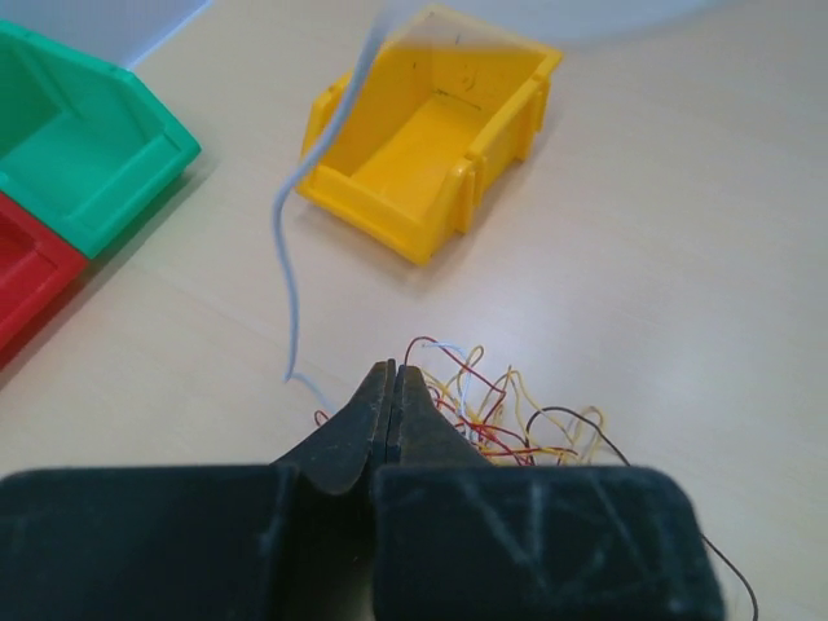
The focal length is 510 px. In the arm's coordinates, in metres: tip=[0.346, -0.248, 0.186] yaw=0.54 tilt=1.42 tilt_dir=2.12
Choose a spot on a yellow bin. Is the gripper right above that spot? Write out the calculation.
Yellow bin: at (449, 109)
Spot straight below the gripper: (423, 492)
Offset right in the picture: about 0.028 m
Offset up in the picture: about 0.320 m
Picture right, in the arm's axes = (cos(yaw), sin(yaw)) = (cos(0.54), sin(0.54)) = (0.858, 0.514)
Picture up, in the arm's axes = (-sin(yaw), cos(yaw)) = (-0.514, 0.858)
Move = offset right * picture right + offset up * picture up = 0.028 * (0.858, 0.514) + 0.320 * (-0.514, 0.858) = (-0.140, 0.289) m
New position = tip + move = (0.346, -0.248) + (-0.140, 0.289) = (0.206, 0.041) m
Length of the move = sqrt((-0.140)^2 + 0.289^2) = 0.321 m
Lined up (within 0.02 m)? 0.321 >= 0.02, so no
